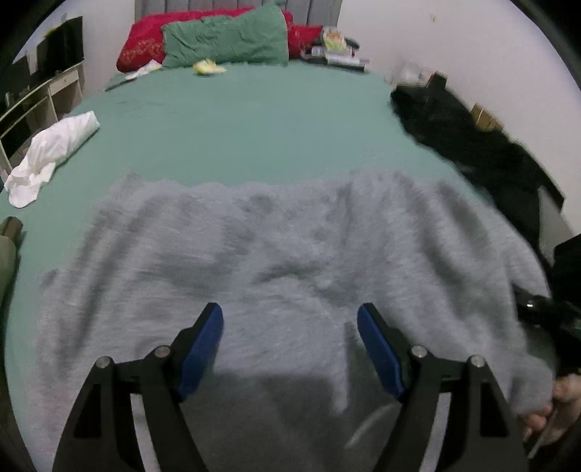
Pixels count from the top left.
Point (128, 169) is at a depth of 24 centimetres.
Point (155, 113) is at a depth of 35 centimetres.
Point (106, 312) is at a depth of 12 centimetres.
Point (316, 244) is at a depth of 18 centimetres.
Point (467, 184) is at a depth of 33 centimetres.
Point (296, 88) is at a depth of 49 centimetres.
